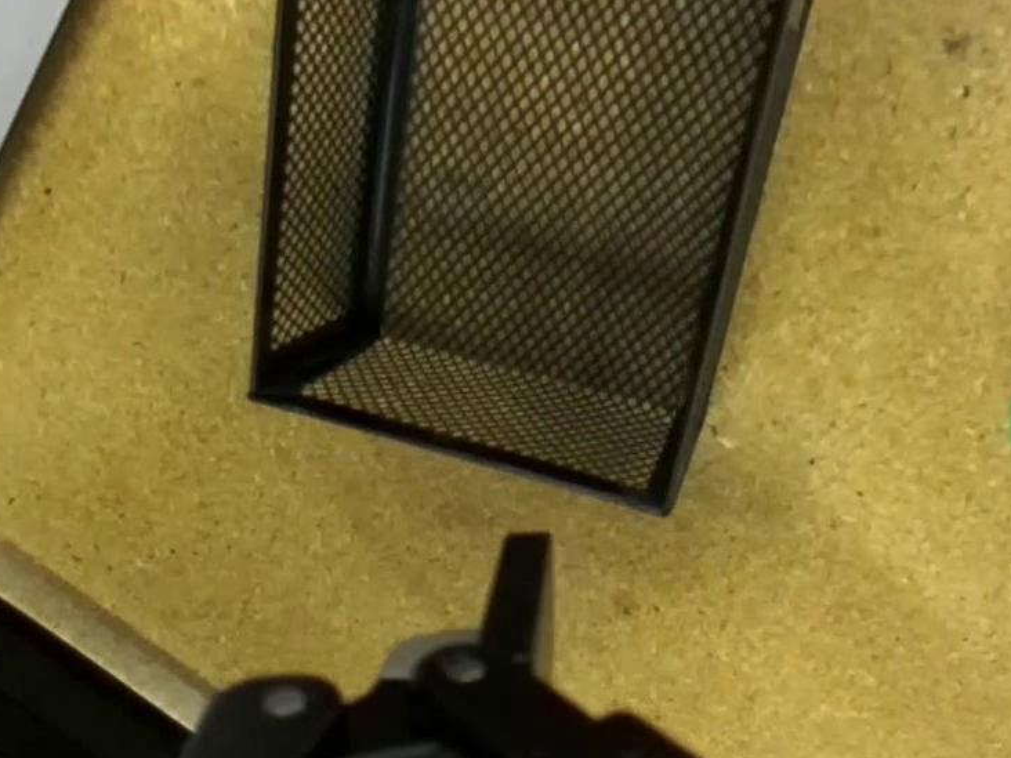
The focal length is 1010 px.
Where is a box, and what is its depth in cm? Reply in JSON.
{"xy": [560, 164], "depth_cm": 25.4}
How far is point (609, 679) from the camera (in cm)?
30.1
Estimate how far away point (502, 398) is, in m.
0.258
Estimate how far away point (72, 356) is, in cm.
29.9
